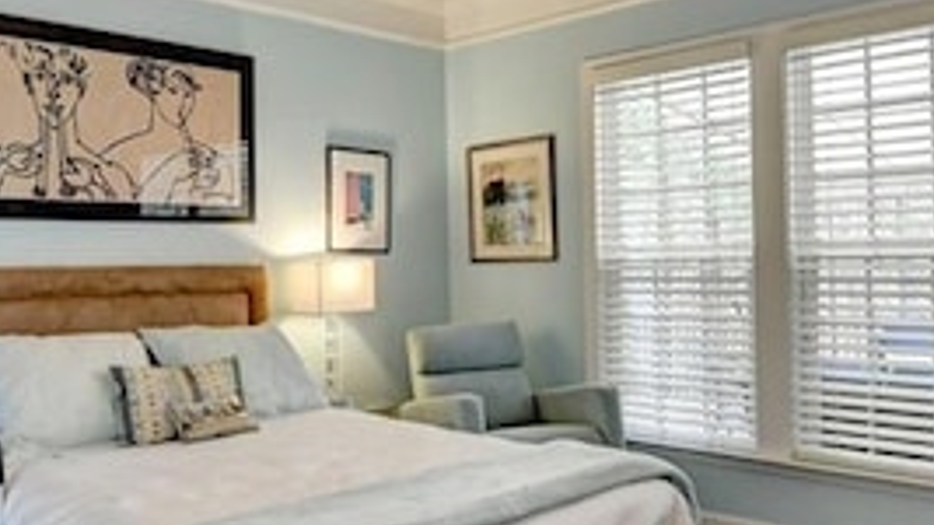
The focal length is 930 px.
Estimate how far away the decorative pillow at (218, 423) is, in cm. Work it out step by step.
Opposite edges: (178, 432), (258, 423)
Actual span ≈ 28.8 cm
Apparent span = √((258 - 178)² + (432 - 423)²) = 81 px
Depth = focal length · actual span / apparent span = 930 · 28.8 / 81 = 330.7 cm
